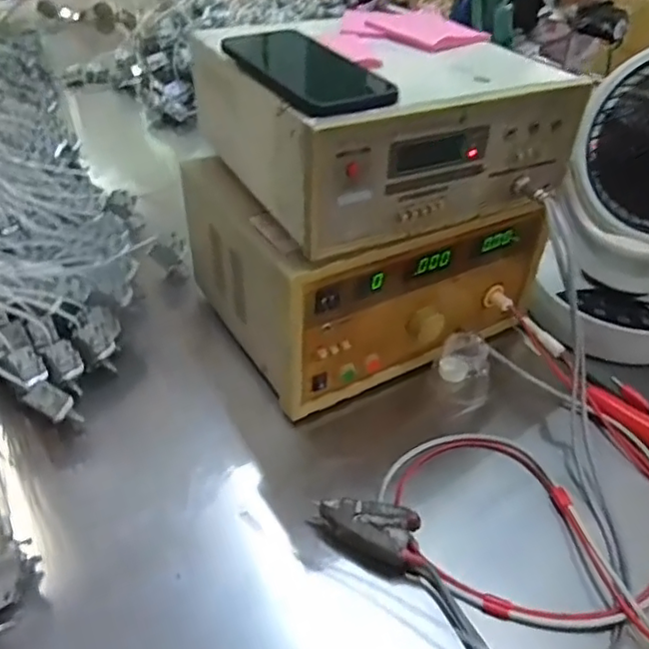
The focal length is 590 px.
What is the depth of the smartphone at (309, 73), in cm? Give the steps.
Opposite edges: (220, 42), (397, 100)
Physical size across the view ≈ 14.9 cm
Apparent size = √((397 - 220)² + (100 - 42)²) = 186 px
Depth = focal length × physical size / apparent size = 590 × 14.9 / 186 = 47.3 cm
